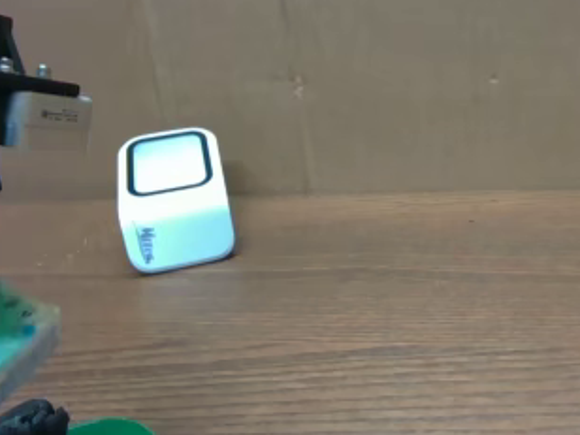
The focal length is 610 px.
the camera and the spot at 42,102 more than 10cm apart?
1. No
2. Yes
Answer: 2. Yes
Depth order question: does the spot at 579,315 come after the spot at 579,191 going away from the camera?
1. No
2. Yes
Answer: 1. No
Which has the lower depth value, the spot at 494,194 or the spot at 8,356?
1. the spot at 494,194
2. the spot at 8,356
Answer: 2. the spot at 8,356
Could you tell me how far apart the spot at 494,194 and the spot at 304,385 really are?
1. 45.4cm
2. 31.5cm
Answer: 2. 31.5cm
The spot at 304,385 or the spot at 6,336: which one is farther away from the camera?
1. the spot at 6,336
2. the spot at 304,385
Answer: 2. the spot at 304,385
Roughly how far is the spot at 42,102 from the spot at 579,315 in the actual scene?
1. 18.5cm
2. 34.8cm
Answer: 2. 34.8cm
